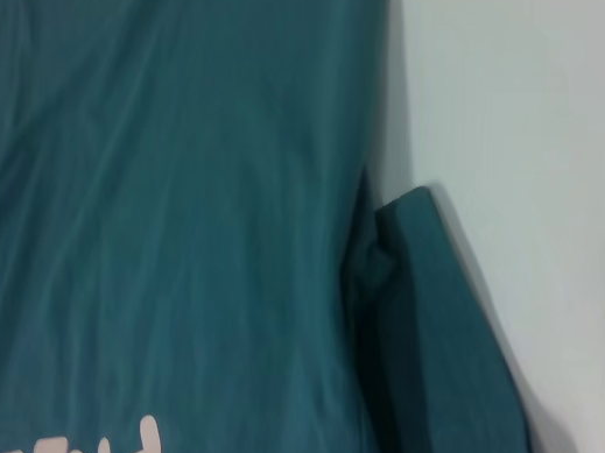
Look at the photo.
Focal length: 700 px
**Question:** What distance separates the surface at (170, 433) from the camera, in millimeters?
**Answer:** Estimated at 340 millimeters.

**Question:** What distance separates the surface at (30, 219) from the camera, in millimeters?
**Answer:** Estimated at 476 millimeters.

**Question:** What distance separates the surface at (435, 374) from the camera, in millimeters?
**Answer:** Estimated at 264 millimeters.

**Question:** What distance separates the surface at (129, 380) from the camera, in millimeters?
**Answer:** Estimated at 369 millimeters.

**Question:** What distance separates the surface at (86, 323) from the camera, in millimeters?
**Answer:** Estimated at 405 millimeters.

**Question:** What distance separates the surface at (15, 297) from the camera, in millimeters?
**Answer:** Estimated at 458 millimeters.

